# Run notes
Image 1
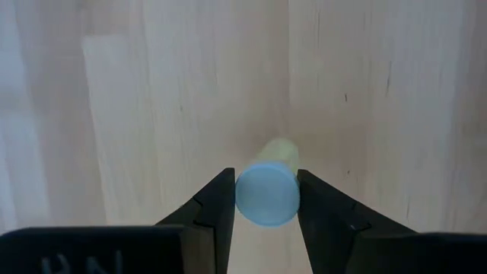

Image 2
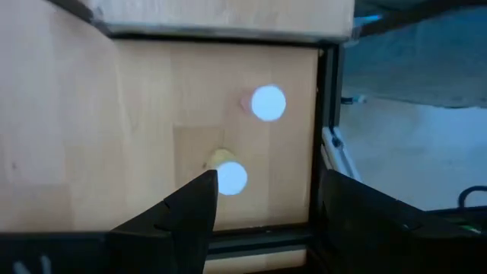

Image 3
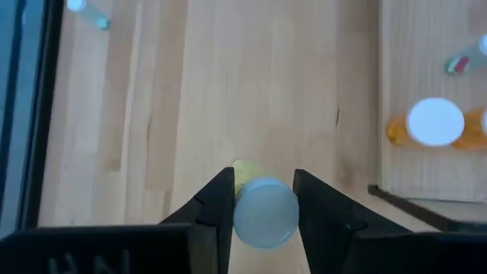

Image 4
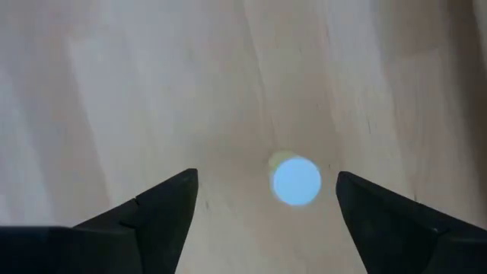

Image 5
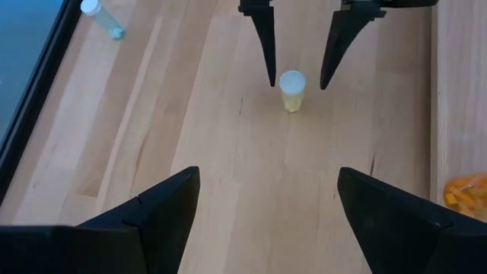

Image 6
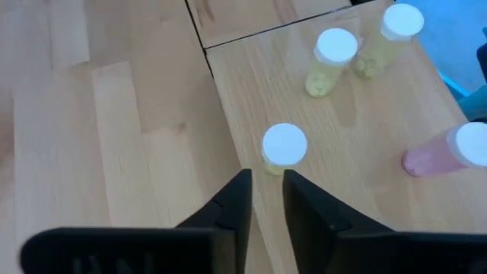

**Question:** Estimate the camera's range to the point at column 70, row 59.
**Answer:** Its depth is about 302 millimetres.

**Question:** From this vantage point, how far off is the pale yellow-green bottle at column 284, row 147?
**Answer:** Maybe 146 millimetres.

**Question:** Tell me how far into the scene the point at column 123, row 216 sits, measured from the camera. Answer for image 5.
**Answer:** Approximately 65 millimetres.

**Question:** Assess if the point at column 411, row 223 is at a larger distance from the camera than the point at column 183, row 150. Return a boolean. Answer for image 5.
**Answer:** False

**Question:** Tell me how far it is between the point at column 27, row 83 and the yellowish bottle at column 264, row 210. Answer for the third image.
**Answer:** I get 522 millimetres.

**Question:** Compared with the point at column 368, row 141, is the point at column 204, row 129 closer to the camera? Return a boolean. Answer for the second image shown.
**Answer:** True

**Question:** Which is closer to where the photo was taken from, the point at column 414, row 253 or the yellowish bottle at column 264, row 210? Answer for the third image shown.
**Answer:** Going with the point at column 414, row 253.

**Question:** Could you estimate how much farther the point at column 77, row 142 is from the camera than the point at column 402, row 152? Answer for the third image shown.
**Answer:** 127 millimetres farther.

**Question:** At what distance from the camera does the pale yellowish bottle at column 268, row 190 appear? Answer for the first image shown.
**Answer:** It's about 95 millimetres away.

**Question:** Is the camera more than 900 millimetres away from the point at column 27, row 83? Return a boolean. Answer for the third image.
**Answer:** False

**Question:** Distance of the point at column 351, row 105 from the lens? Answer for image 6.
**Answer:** The depth is 217 millimetres.

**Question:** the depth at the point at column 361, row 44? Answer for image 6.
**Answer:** That's 234 millimetres.

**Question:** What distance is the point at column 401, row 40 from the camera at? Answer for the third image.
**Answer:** I'd estimate 297 millimetres.

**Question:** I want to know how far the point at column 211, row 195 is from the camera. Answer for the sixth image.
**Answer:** 246 millimetres.

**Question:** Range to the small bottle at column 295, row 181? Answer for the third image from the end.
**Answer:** 132 millimetres.

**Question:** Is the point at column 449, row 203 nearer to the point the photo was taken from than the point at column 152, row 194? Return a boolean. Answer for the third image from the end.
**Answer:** False

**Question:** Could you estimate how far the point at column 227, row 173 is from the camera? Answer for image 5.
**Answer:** Looks like 303 millimetres.

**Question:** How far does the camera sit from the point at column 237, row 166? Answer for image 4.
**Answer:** Maybe 194 millimetres.

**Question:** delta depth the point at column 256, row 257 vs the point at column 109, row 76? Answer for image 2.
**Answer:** The point at column 256, row 257 is farther by 53 millimetres.

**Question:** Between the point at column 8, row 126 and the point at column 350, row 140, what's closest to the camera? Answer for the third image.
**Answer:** The point at column 350, row 140, by the look of it.

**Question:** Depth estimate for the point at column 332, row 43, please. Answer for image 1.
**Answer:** Estimated at 145 millimetres.

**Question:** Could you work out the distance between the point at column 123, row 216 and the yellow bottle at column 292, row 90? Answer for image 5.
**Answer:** About 215 millimetres, straight-line.

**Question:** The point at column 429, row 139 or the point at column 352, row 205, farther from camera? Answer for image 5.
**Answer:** Probably the point at column 429, row 139.

